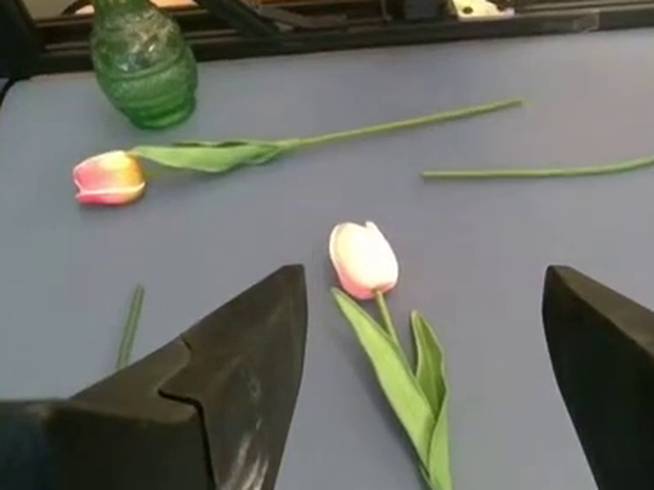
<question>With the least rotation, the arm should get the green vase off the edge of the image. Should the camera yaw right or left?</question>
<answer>Right</answer>
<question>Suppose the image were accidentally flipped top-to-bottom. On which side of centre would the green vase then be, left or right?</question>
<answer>Left</answer>
